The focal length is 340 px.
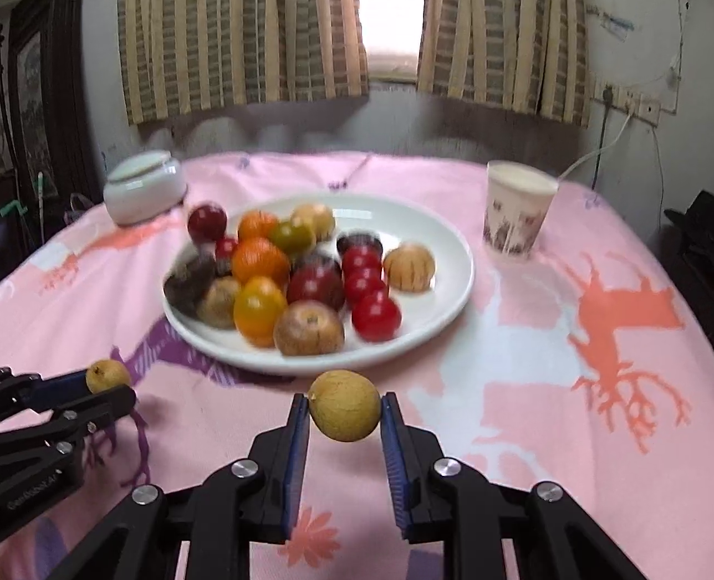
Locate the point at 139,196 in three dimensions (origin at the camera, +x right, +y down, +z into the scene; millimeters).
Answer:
(-307, -139, 402)

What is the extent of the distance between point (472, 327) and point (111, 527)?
0.242 meters

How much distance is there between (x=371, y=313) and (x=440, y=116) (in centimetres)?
89.4

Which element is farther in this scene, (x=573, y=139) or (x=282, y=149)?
(x=282, y=149)

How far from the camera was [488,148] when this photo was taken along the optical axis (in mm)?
912

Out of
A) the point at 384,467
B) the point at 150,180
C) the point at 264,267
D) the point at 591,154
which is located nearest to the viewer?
the point at 384,467

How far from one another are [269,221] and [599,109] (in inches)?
39.75

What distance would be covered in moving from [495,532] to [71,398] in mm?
209

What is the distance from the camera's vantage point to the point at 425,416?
0.185m

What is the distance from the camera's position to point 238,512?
58 mm

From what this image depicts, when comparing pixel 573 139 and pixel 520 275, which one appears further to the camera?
pixel 573 139

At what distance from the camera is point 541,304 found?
0.840 feet

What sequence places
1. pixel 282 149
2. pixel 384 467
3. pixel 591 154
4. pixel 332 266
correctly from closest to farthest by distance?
pixel 384 467 → pixel 332 266 → pixel 591 154 → pixel 282 149

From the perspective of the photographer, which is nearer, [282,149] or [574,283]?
[574,283]

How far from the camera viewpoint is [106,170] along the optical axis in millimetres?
1228

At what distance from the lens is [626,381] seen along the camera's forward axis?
0.180 m

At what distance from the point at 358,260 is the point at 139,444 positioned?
0.674 feet

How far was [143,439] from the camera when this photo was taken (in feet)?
0.546

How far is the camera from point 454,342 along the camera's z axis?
0.232 m

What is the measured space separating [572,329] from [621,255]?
0.567 feet

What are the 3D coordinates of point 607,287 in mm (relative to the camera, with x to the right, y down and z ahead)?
(241, -8, 263)

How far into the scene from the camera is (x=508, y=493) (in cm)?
7.0

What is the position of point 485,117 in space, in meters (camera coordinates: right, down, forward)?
(0.375, -0.511, 0.860)
